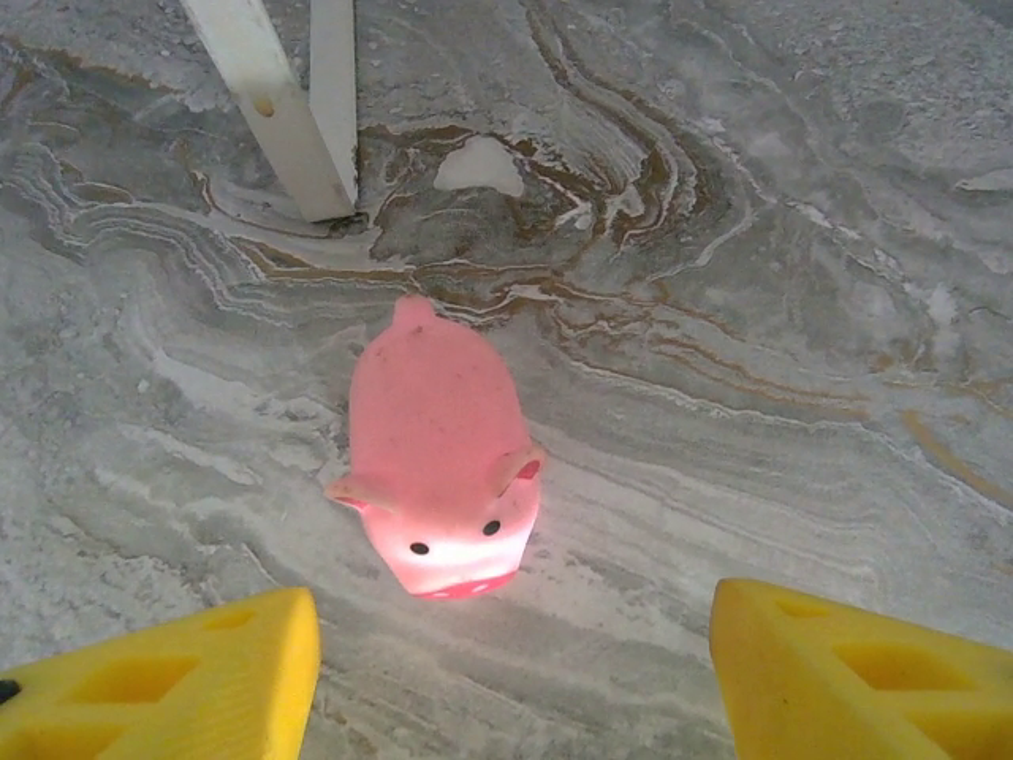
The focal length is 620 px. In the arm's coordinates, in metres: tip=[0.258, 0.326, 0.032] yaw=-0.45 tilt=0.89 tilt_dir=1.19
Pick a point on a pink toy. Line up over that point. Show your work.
Pink toy: at (440, 483)
Going straight down, the gripper lands at: (523, 622)
Offset right in the image ≈ -0.010 m
Offset up in the image ≈ 0.018 m
Image right, in the arm's axes = (cos(yaw), sin(yaw)) = (cos(-0.45), sin(-0.45)) = (0.900, -0.435)
Image up, in the arm's axes = (-sin(yaw), cos(yaw)) = (0.435, 0.900)
Move = offset right · image right + offset up · image up = -0.010 · (0.900, -0.435) + 0.018 · (0.435, 0.900) = (-0.001, 0.021) m
Target = tip + move = (0.258, 0.326) + (-0.001, 0.021) = (0.257, 0.347) m
Length of the move = √((-0.001)² + 0.021²) = 0.021 m
Lined up to begin with (within 0.02 m)? 0.021 ≥ 0.02, so no
